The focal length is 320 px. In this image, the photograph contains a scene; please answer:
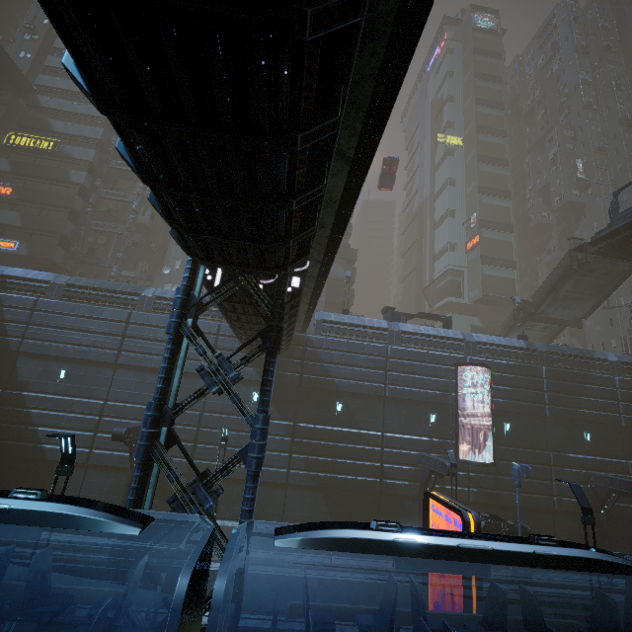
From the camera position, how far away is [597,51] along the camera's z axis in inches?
2285

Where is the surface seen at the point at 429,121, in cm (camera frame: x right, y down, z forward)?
(2324, -3988, 6494)

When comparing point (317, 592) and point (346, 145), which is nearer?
point (346, 145)

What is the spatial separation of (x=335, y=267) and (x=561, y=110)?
54483 mm

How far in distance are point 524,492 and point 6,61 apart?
62.0 m

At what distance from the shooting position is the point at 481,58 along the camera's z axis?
57.2m

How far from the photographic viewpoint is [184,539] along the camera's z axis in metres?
15.8

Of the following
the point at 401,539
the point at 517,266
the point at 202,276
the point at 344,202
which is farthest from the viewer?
the point at 517,266

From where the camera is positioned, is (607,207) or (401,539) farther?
(607,207)

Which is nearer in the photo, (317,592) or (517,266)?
(317,592)

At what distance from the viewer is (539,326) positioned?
30.9 metres

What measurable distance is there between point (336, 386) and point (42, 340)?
63.4ft

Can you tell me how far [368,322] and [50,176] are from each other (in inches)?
1459

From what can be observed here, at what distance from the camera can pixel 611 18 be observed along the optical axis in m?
62.5

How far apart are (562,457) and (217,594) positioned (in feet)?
87.6

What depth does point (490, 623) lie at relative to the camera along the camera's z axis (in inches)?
218

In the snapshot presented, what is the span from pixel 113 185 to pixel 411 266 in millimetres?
50713

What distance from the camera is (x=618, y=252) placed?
2277 cm

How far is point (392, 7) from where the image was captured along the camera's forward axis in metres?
4.13

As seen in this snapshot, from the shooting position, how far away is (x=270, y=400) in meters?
8.24

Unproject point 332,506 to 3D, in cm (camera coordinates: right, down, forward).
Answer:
(102, 1194, 1984)

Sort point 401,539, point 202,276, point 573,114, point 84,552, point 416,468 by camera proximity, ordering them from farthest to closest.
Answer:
1. point 573,114
2. point 416,468
3. point 84,552
4. point 202,276
5. point 401,539

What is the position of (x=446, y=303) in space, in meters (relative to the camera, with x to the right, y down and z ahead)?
(19.33, -1.82, 46.69)
